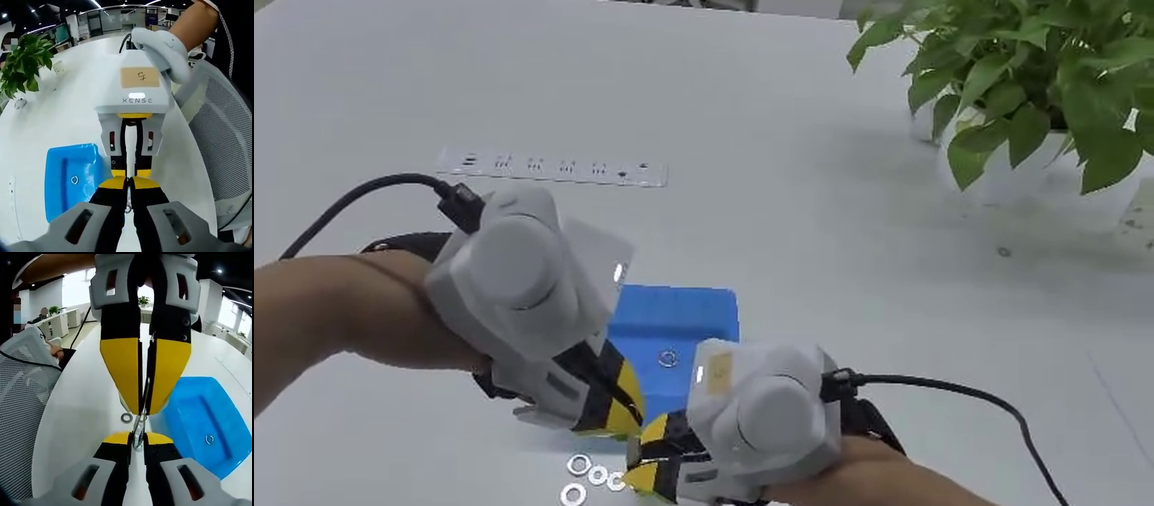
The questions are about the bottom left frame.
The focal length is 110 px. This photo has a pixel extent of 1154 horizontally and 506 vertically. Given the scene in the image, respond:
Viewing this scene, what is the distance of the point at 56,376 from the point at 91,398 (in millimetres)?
134

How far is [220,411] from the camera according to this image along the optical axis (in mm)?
144

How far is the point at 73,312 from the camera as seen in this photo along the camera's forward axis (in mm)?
3126

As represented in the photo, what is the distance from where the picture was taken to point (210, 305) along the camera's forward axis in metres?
2.488

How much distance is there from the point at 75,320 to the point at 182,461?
442.9 cm

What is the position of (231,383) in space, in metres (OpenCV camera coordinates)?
(0.341, 0.011, 0.238)

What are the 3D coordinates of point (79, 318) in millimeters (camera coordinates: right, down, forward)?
(-1881, -2360, 3550)

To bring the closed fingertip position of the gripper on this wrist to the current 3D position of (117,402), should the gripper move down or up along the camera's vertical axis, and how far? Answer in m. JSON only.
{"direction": "up", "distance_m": 0.023}

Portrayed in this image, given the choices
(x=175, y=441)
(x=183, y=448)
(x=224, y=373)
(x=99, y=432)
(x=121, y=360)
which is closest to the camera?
(x=121, y=360)

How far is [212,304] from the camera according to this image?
8.005 ft

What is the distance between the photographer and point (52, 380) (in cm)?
23.6

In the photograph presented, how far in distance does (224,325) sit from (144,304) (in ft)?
11.597

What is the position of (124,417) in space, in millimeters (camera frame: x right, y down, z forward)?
(-4, 61, 174)

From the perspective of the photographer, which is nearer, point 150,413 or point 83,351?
point 150,413

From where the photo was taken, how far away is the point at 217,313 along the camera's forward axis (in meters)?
2.608

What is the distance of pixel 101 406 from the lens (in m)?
0.191

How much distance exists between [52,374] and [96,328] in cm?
44.6

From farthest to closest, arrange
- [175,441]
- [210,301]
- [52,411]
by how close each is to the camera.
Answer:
[210,301]
[52,411]
[175,441]

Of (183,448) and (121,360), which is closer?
(121,360)

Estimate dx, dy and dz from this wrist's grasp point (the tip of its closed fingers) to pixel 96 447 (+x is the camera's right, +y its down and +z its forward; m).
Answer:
(-0.064, 0.031, 0.011)

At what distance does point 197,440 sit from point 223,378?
0.845 feet

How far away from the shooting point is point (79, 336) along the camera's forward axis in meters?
2.733

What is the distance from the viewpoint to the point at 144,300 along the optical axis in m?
2.519

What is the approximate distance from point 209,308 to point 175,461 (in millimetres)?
4777

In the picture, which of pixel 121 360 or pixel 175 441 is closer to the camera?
pixel 121 360

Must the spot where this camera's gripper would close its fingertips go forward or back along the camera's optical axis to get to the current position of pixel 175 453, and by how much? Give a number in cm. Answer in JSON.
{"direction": "back", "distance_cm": 6.3}

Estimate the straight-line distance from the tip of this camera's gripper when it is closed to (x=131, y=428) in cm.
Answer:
3.9
